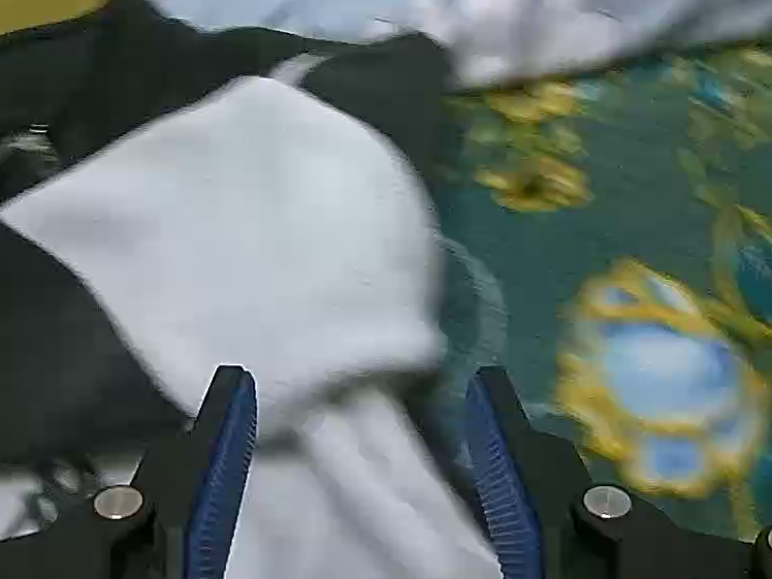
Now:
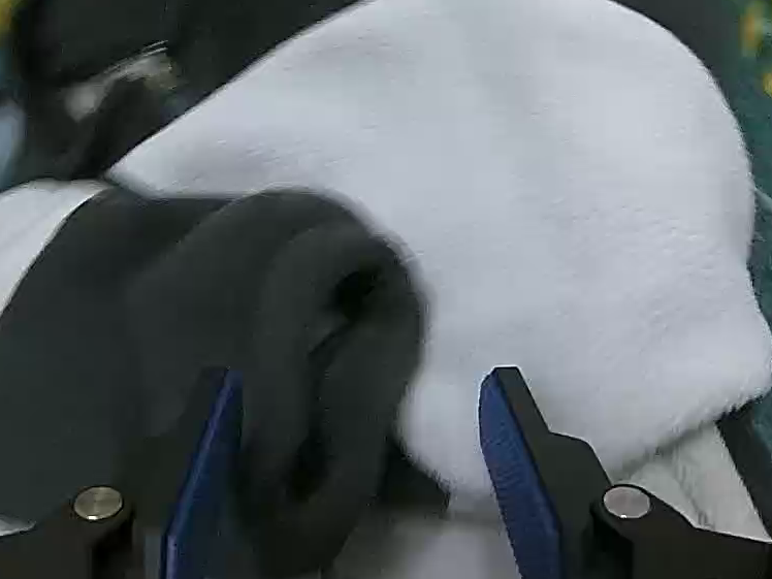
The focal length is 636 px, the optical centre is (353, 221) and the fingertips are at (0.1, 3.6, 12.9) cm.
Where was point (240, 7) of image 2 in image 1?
[105, 104]
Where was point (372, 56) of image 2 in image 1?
[183, 144]
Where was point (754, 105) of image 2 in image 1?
[467, 193]
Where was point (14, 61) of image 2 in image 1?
out of view
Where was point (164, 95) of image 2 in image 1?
[39, 165]
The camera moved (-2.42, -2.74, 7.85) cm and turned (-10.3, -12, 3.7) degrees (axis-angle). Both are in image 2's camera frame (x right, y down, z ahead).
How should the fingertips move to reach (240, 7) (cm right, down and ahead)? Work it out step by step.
Same point in image 1: (105, 104)
Lens distortion: too large to triangulate
Depth ≈ 22.9 cm
Right of the camera ≈ -4.3 cm
Down from the camera ≈ -8.1 cm
Offset = (right, down, depth) - fingertips = (-4.3, -8.1, 22.9) - (0.1, 3.6, 12.9) = (-4.4, -11.7, 10.0) cm
Between the fingers? no
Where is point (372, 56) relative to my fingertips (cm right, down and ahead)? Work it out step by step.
Same point in image 1: (183, 144)
Lens distortion: too large to triangulate
Depth ≈ 17.2 cm
Right of the camera = (x - centre x) * depth / focal length = (372 - 353) * 17.2 / 636 = 0.5 cm
Down from the camera = (y - centre y) * depth / focal length = (56 - 221) * 17.2 / 636 = -4.5 cm
Offset = (right, down, depth) - fingertips = (0.5, -4.5, 17.2) - (0.1, 3.6, 12.9) = (0.4, -8.1, 4.3) cm
Between the fingers? no
